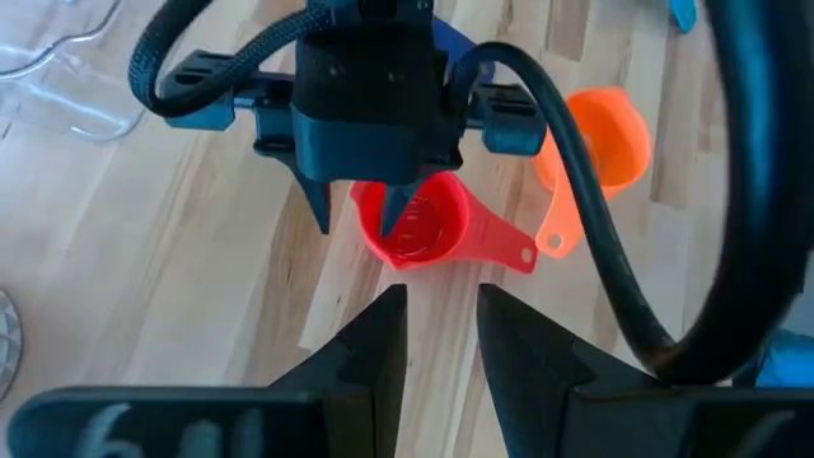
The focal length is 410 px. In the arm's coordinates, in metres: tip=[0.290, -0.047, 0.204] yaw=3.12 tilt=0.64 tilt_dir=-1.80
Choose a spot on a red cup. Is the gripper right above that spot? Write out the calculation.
Red cup: pixel (413, 228)
Spot straight below the gripper: (381, 334)
Gap right in the picture ≈ 0.023 m
Gap up in the picture ≈ 0.081 m
Picture right, in the arm's axes = (cos(yaw), sin(yaw)) = (cos(3.12), sin(3.12)) = (-1.000, 0.022)
Picture up, in the arm's axes = (-sin(yaw), cos(yaw)) = (-0.022, -1.000)
Move = gap right × picture right + gap up × picture up = 0.023 × (-1.000, 0.022) + 0.081 × (-0.022, -1.000) = (-0.025, -0.080) m
Goal = tip + move = (0.290, -0.047) + (-0.025, -0.080) = (0.265, -0.127) m
Length of the move = √((-0.025)² + (-0.080)²) = 0.084 m
Lined up (within 0.02 m)? 0.084 ≥ 0.02, so no
